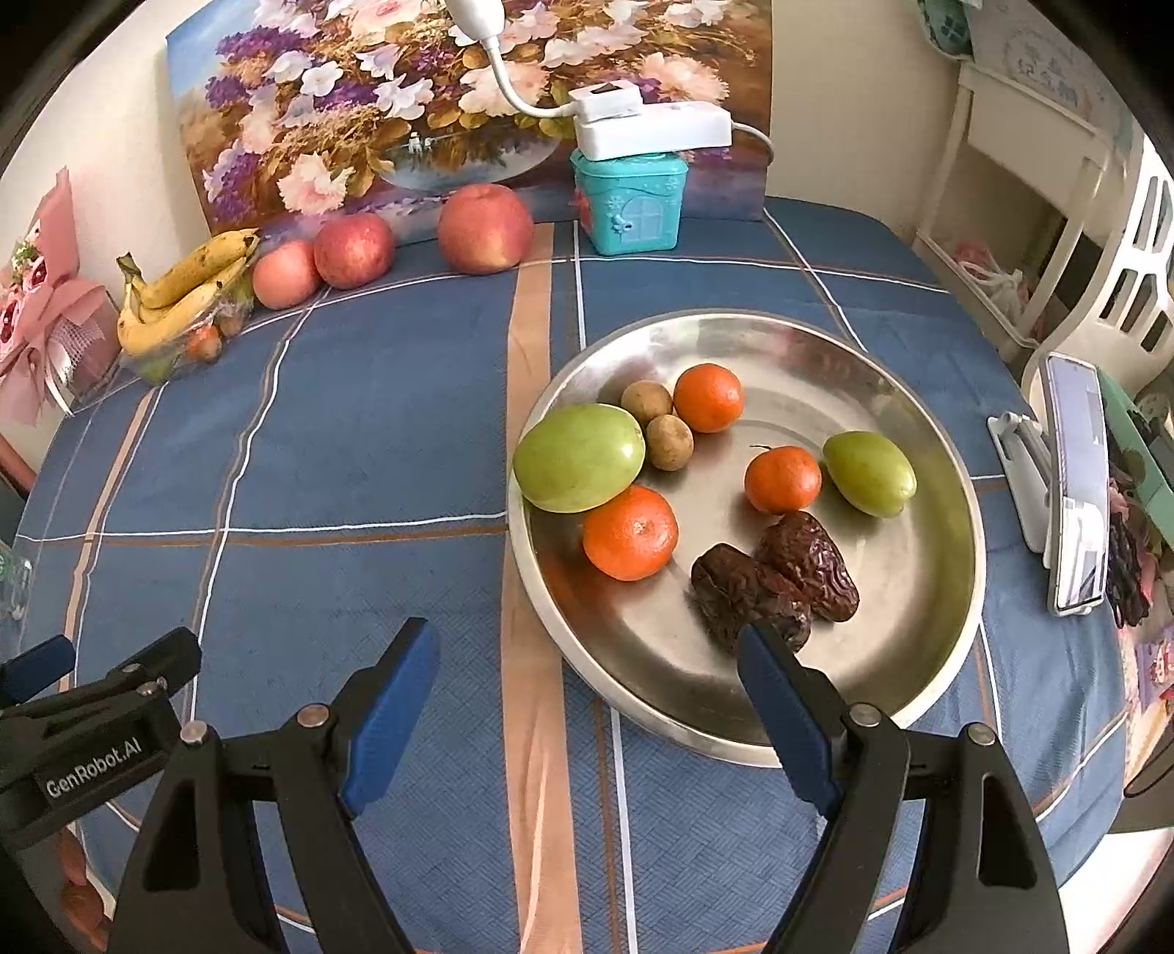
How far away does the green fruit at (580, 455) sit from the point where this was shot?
15.7 centimetres

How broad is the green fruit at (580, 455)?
5.0 centimetres

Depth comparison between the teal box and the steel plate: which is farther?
the teal box

